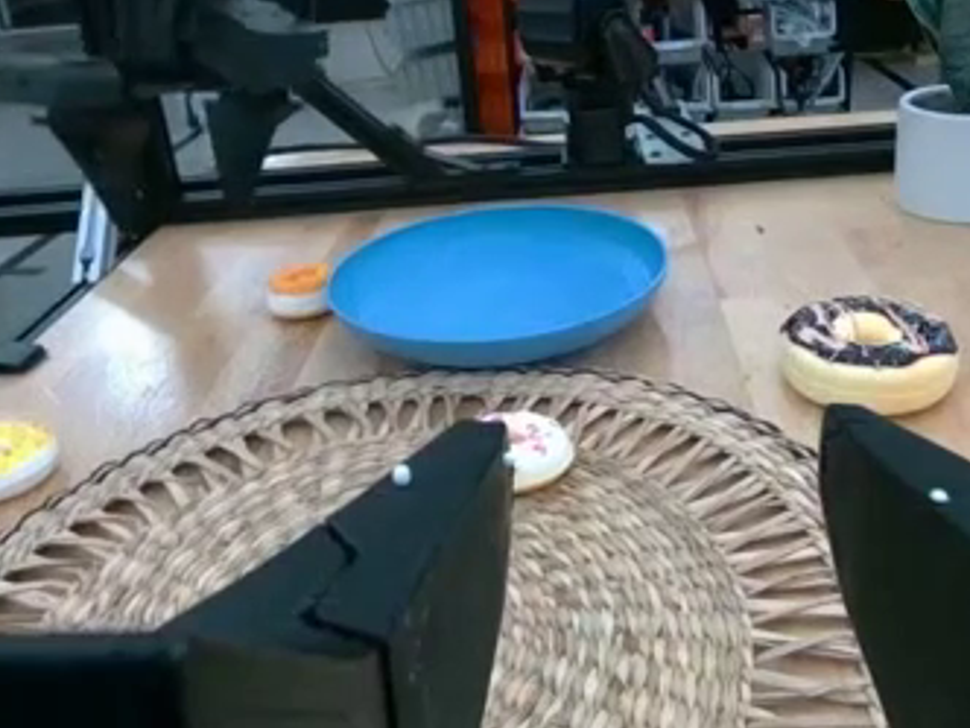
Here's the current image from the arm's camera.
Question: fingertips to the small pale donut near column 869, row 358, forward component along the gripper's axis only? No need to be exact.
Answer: 29 cm

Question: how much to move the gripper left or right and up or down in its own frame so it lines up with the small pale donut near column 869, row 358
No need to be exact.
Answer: right by 12 cm, down by 12 cm

